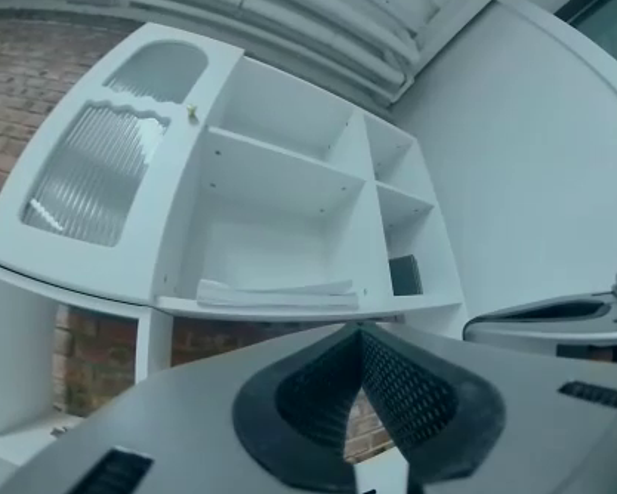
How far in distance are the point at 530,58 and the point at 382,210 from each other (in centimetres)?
107.0

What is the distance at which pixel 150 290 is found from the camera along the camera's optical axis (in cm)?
26.7

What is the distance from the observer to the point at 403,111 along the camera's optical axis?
1287 mm

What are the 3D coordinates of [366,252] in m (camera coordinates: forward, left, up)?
(0.510, -0.133, -0.014)

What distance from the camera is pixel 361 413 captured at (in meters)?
0.62

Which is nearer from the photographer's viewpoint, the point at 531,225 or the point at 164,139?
the point at 164,139

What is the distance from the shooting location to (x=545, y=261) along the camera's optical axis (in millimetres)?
534

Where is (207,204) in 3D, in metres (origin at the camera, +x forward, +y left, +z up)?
(0.594, 0.275, 0.108)

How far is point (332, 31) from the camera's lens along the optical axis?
32.39 inches

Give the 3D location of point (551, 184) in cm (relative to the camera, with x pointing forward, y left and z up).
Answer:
(50.6, -88.0, 20.3)

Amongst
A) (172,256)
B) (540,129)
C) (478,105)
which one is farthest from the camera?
(478,105)

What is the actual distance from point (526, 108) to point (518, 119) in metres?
0.06

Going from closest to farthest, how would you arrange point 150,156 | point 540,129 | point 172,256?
1. point 150,156
2. point 172,256
3. point 540,129

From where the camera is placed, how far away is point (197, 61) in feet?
1.38

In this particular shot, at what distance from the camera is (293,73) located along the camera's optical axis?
1077 millimetres

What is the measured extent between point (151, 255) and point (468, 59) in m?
1.62

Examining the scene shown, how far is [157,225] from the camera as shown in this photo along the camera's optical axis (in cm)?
29.3

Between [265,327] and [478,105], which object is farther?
[478,105]

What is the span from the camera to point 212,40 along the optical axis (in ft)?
1.48

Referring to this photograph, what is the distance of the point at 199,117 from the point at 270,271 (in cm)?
40.1

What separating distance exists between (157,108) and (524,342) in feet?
1.83

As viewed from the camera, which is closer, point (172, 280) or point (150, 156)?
point (150, 156)

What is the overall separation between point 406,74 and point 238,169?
1239 mm
